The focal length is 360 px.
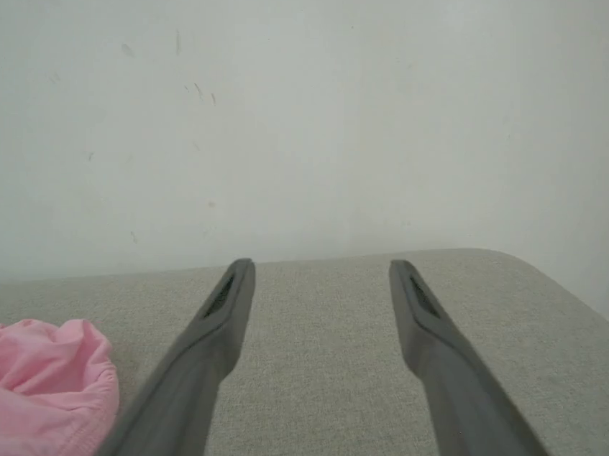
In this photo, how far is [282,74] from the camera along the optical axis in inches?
17.98

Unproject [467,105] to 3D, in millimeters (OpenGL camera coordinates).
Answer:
(233, 175, -494)

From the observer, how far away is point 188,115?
471mm

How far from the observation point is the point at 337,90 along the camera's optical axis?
47.1 centimetres

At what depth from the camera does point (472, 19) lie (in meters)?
0.445

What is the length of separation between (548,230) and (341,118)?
1.411 feet

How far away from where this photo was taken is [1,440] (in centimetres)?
18.3

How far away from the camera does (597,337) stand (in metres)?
0.302

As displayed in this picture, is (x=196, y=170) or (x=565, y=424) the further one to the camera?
(x=196, y=170)

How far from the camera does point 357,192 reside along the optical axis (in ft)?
1.766

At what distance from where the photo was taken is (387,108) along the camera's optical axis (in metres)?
0.486

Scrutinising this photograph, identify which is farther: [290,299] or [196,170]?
[196,170]

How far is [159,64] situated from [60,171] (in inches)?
8.11

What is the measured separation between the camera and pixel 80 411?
0.209 m

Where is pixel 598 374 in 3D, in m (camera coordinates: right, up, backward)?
(0.232, -0.116, -0.264)

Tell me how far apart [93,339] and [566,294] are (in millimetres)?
440

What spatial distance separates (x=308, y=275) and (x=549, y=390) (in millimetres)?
249

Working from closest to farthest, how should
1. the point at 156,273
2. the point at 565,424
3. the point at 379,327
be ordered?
1. the point at 565,424
2. the point at 379,327
3. the point at 156,273

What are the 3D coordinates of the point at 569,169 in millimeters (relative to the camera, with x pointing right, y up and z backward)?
(435, 97, -556)

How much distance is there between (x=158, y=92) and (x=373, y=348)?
39.6 centimetres

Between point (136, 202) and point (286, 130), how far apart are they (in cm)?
24.0

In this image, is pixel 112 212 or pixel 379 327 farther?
pixel 112 212

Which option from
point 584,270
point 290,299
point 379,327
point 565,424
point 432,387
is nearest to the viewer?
point 432,387
